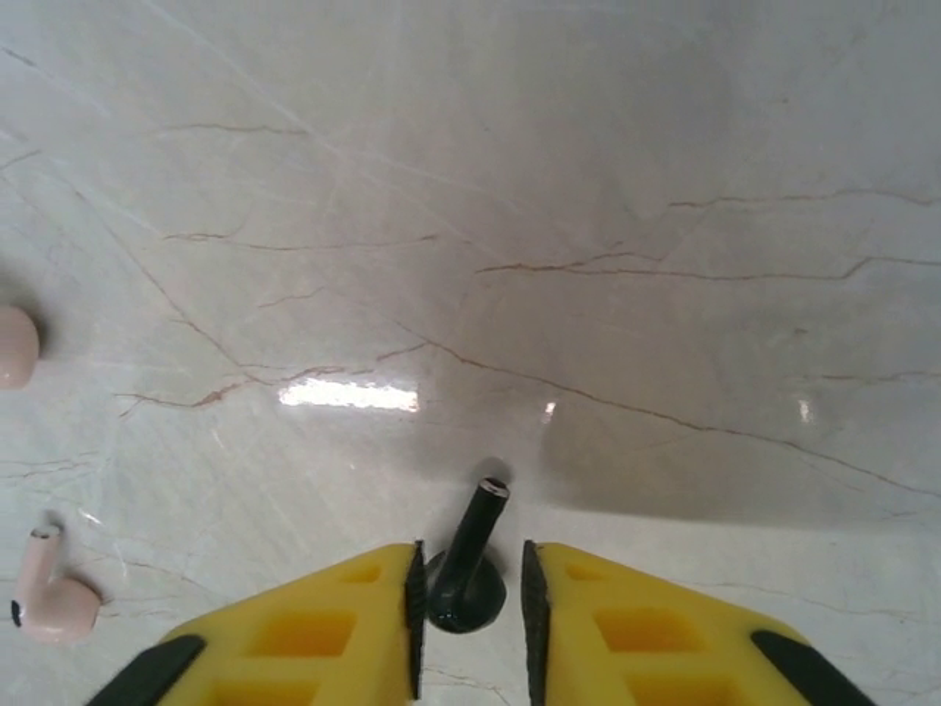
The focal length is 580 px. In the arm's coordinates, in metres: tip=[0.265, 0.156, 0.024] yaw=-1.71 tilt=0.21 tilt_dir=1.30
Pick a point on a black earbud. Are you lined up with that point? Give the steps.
Black earbud: at (465, 584)
Going straight down, the gripper lands at: (484, 530)
Error right in the picture: about -0.003 m
Error up in the picture: about -0.012 m
Picture right, in the arm's axes = (cos(yaw), sin(yaw)) = (cos(-1.71), sin(-1.71)) = (-0.139, -0.990)
Picture up, in the arm's axes = (-sin(yaw), cos(yaw)) = (0.990, -0.139)
Move = error right * picture right + error up * picture up = -0.003 * (-0.139, -0.990) + (-0.012) * (0.990, -0.139) = (-0.011, 0.005) m
New position = tip + move = (0.265, 0.156) + (-0.011, 0.005) = (0.254, 0.161) m
Length of the move = sqrt((-0.011)^2 + 0.005^2) = 0.012 m
Lined up (within 0.02 m)? 0.012 < 0.02, so yes
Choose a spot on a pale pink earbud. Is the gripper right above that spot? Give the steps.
Pale pink earbud: at (56, 611)
Going straight down, the gripper lands at: (484, 530)
Error right in the picture: about -0.107 m
Error up in the picture: about -0.044 m
Picture right, in the arm's axes = (cos(yaw), sin(yaw)) = (cos(-1.71), sin(-1.71)) = (-0.139, -0.990)
Picture up, in the arm's axes = (-sin(yaw), cos(yaw)) = (0.990, -0.139)
Move = error right * picture right + error up * picture up = -0.107 * (-0.139, -0.990) + (-0.044) * (0.990, -0.139) = (-0.029, 0.112) m
New position = tip + move = (0.265, 0.156) + (-0.029, 0.112) = (0.236, 0.268) m
Length of the move = sqrt((-0.029)^2 + 0.112^2) = 0.116 m
Lined up (within 0.02 m)? 0.116 >= 0.02, so no
